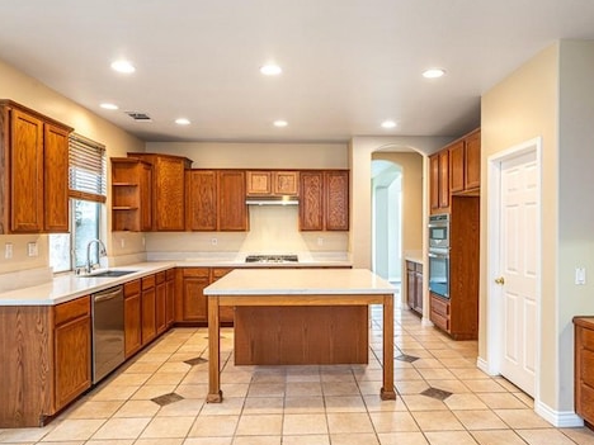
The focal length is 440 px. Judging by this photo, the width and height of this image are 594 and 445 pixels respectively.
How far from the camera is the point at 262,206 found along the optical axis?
678 cm

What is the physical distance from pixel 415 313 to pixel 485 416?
3.73 meters

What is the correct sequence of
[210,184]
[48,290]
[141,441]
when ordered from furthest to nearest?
[210,184], [48,290], [141,441]

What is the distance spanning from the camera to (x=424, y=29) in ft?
9.46

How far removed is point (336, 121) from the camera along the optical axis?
5.41 m

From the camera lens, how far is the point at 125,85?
4.16 m

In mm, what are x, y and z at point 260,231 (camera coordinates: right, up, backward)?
(-544, -137, -6838)

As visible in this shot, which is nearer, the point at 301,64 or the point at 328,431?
the point at 328,431

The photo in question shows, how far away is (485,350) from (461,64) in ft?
8.57

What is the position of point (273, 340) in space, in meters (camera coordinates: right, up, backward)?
(-0.22, -1.14, -4.27)

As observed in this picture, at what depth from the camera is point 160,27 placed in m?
2.95

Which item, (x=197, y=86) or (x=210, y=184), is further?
(x=210, y=184)

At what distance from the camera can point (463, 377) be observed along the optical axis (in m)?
3.99

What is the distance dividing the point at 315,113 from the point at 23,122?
2.83 meters

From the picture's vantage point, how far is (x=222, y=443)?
2.86 m

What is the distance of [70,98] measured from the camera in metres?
4.59

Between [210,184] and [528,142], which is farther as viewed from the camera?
[210,184]

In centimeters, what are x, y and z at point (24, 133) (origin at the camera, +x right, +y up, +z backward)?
(-196, 64, -332)

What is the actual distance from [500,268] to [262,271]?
92.8 inches

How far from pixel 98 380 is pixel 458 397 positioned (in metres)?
3.01

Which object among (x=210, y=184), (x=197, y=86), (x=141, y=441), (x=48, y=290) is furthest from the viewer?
(x=210, y=184)

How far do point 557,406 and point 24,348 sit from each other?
12.1 feet

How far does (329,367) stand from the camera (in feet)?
14.2
